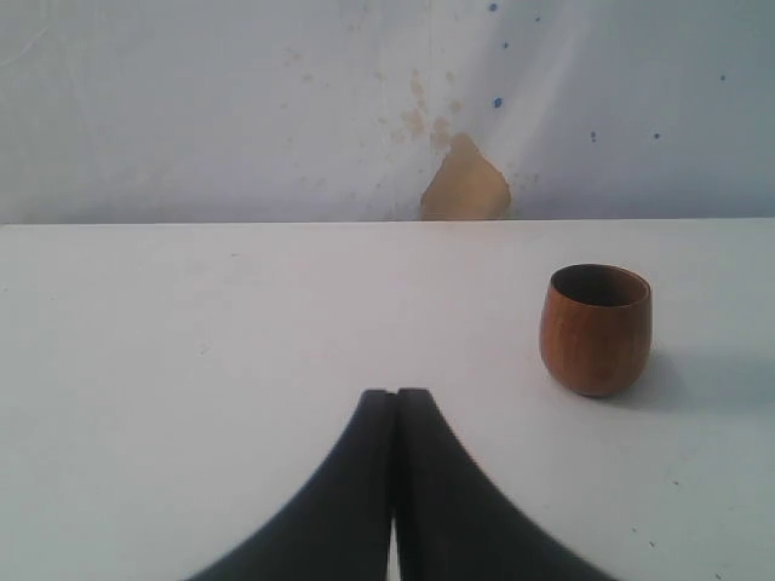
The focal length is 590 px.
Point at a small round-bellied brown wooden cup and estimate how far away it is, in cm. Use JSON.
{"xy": [596, 328], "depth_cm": 37.2}
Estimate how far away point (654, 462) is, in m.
0.35
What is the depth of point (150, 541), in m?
0.31
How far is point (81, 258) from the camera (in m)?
0.65
